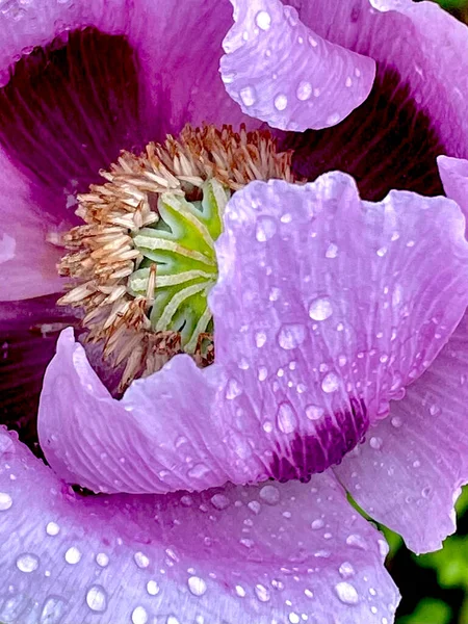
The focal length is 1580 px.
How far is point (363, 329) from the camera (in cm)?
17.1
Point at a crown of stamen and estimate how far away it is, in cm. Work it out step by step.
Location: (160, 244)
Edges: (104, 355), (225, 126)
Size in pixels = sqrt((225 - 104)^2 + (355 - 126)^2) = 259 px
Physical size ≈ 3.4 cm
Depth = focal length * physical size / size in pixels = 1580 * 3.4 / 259 = 20.7 cm
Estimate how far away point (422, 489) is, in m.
0.18
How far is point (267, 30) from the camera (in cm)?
17.6
